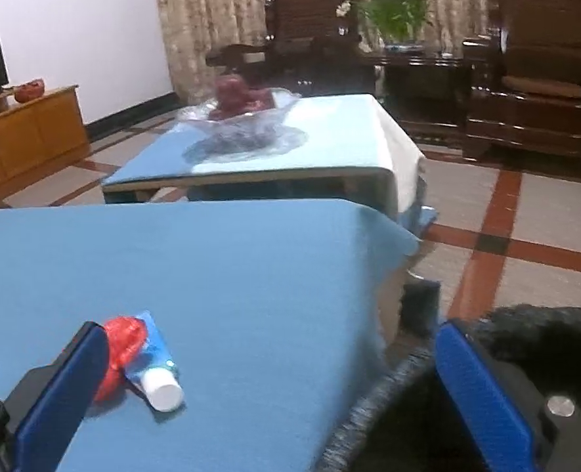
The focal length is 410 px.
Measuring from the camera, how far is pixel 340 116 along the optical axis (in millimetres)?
939

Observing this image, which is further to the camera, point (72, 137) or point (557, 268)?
point (72, 137)

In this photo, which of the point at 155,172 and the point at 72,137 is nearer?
the point at 155,172

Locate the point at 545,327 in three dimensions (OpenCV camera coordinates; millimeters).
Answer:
(197, 73, 261)

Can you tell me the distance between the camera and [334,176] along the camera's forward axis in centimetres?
67.3

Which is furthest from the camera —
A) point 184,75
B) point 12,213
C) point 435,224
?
point 184,75

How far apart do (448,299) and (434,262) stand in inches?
7.04

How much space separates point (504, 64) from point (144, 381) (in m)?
2.331

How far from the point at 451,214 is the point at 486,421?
1.465m

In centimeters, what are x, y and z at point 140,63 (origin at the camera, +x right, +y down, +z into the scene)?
(-146.0, -167.6, 349.9)

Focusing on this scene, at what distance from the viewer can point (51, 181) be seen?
8.026 ft

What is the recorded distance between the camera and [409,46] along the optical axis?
195.9cm

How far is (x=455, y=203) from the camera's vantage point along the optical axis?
4.905ft

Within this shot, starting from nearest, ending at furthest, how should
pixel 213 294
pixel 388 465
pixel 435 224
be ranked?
1. pixel 388 465
2. pixel 213 294
3. pixel 435 224

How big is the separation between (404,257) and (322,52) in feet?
6.383

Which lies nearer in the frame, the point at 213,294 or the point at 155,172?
the point at 213,294

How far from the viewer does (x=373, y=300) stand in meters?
0.417

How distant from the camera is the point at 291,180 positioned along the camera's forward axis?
68.5 cm

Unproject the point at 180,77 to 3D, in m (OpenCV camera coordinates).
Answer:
(-1.107, -1.596, 3.768)

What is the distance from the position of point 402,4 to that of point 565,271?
5.116 feet

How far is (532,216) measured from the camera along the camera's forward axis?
132.4cm

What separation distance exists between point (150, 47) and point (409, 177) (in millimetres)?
3465

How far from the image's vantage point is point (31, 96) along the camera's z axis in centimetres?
241.9
